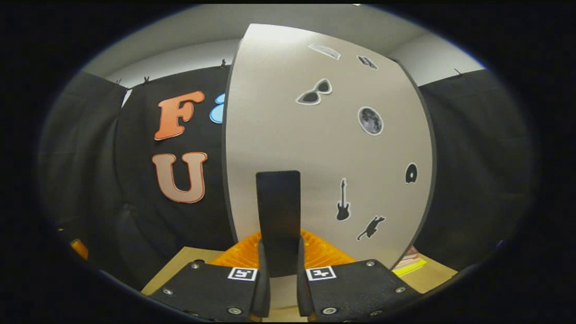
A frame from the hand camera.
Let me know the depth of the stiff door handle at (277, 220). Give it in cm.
12.7 centimeters
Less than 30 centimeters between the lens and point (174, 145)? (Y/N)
N
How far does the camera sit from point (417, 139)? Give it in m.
0.235 meters
